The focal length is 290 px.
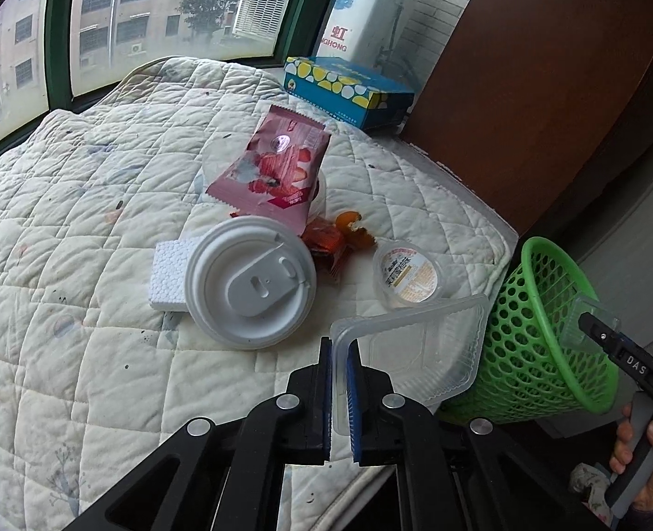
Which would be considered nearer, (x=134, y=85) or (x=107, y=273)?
(x=107, y=273)

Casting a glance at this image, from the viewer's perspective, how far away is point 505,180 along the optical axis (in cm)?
40.4

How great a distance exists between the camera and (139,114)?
0.35 m

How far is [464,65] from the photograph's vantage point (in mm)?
347

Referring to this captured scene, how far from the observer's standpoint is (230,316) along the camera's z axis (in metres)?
0.18

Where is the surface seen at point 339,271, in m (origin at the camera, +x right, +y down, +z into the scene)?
(0.011, 0.006, 0.261)

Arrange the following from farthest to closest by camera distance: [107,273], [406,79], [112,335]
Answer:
[406,79] → [107,273] → [112,335]

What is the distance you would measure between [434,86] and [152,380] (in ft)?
1.83

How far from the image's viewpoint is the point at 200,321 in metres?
0.18

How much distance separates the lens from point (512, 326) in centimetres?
28.2

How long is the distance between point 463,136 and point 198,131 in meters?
0.43

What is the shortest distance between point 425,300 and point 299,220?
0.13 meters

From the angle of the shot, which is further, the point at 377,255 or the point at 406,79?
the point at 406,79

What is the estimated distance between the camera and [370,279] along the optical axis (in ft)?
0.88

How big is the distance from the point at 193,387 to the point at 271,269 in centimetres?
10.0

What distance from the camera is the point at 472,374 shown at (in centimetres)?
16.2

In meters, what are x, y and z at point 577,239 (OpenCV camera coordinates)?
(0.700, -0.081, 0.565)

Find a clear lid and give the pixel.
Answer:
(410, 349)
